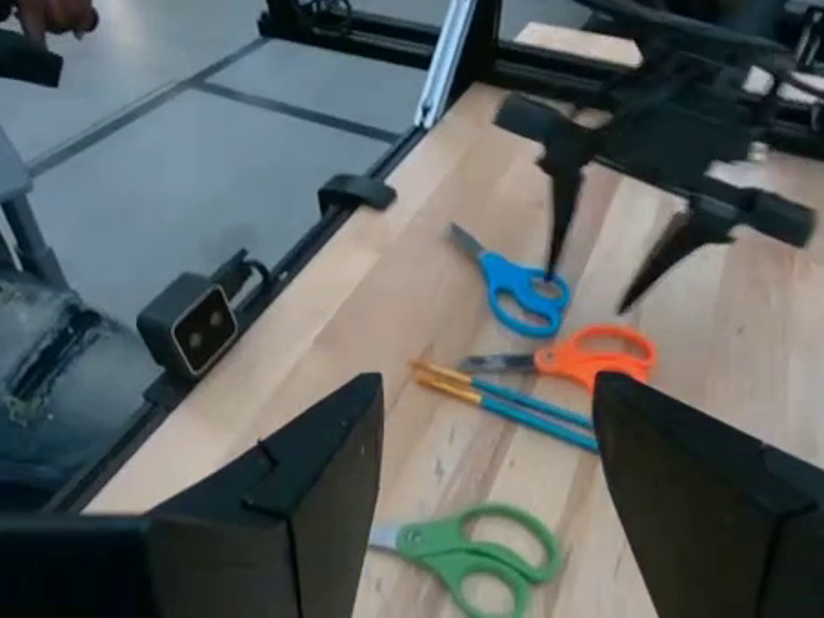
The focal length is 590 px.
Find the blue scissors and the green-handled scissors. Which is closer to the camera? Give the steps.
Blue scissors: pixel (513, 280), depth ≈ 41.1 cm
Green-handled scissors: pixel (433, 544), depth ≈ 28.4 cm
Comparison: 28.4 < 41.1
Closer: green-handled scissors
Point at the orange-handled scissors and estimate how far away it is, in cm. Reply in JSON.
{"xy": [575, 360], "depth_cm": 36.2}
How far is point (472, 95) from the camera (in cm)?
61.3
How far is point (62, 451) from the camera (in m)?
0.59
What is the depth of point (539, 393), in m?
0.35
